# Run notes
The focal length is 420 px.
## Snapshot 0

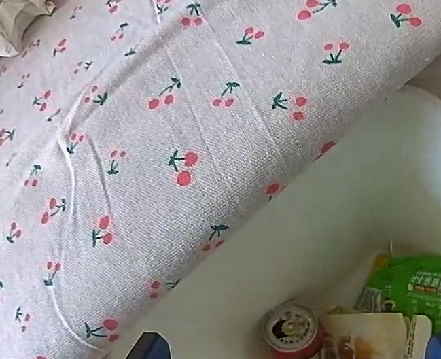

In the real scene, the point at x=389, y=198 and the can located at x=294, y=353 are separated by 15.7cm, point to point.
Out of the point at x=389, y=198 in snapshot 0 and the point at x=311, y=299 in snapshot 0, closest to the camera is the point at x=389, y=198 in snapshot 0.
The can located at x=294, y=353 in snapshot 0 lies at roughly 33.6cm from the camera.
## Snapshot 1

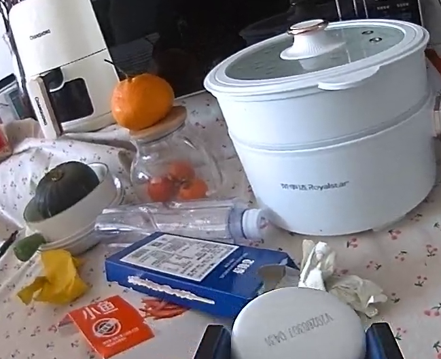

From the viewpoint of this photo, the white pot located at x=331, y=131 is 34.6cm away.
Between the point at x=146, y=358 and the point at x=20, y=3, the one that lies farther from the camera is the point at x=20, y=3.
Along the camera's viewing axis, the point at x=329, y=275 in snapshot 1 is 33.1cm out.
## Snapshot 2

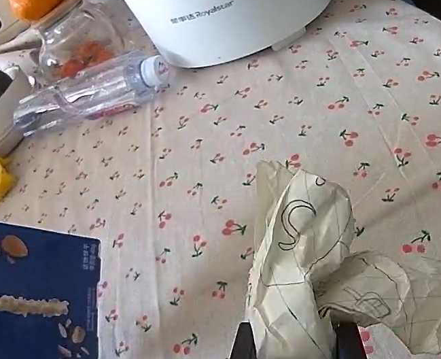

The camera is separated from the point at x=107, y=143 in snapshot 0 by 19.3cm.
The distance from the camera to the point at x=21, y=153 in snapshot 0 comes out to 22.3cm.
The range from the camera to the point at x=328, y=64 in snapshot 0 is 15.6cm.
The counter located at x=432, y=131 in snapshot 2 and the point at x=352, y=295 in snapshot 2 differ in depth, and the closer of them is the point at x=352, y=295 in snapshot 2.
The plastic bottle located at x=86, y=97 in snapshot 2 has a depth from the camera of 45.5cm.
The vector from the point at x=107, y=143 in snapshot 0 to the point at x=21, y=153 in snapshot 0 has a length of 6.9cm.
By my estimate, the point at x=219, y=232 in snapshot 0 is 15.8cm from the camera.
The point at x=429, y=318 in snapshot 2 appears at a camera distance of 10.7cm.
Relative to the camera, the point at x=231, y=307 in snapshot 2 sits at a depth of 24.8cm.
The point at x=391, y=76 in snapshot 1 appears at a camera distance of 32.7cm.
